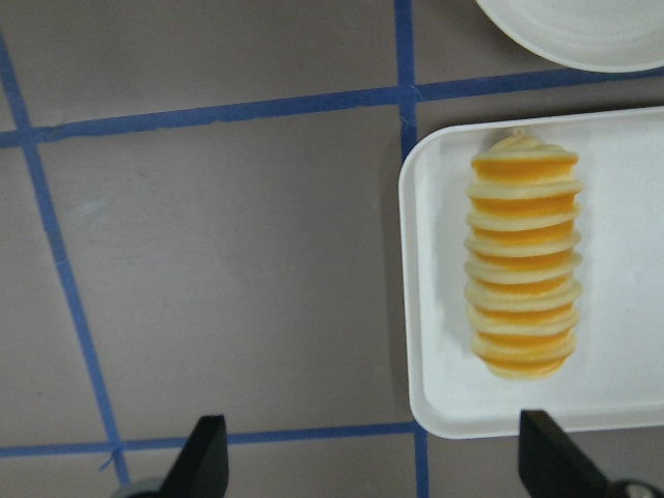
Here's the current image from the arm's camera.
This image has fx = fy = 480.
### Camera-to-spot at column 258, row 466 range? A rough figure will do. Don't use digits.
Thirty-eight centimetres

### Which one is closer up, the spot at column 184, row 36 or the spot at column 600, row 316?
The spot at column 184, row 36

### Say how much deeper the spot at column 398, row 316 sits than the spot at column 542, row 354. A rough figure will do. Don't use digits.
Four centimetres

### Compute the depth of the spot at column 107, row 166 in camera coordinates. A rough figure will do. Don't use digits.
Thirty centimetres

### Estimate the camera's range to the spot at column 93, row 196. A rough figure will do. Don't use digits.
Thirty-one centimetres

